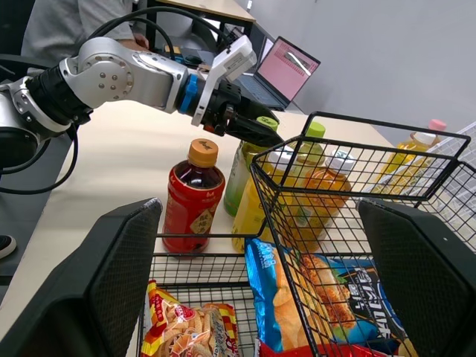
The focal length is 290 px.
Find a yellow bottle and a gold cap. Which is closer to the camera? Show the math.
Yellow bottle: pixel (250, 215), depth ≈ 36.1 cm
Gold cap: pixel (204, 150), depth ≈ 30.5 cm
Compare the depths: 30.5 < 36.1
Closer: gold cap
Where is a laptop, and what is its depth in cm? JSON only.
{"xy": [286, 67], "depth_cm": 115.3}
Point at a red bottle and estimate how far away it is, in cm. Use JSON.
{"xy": [195, 181], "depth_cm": 31.5}
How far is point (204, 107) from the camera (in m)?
0.336
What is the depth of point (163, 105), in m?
0.346
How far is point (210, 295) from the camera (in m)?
0.351
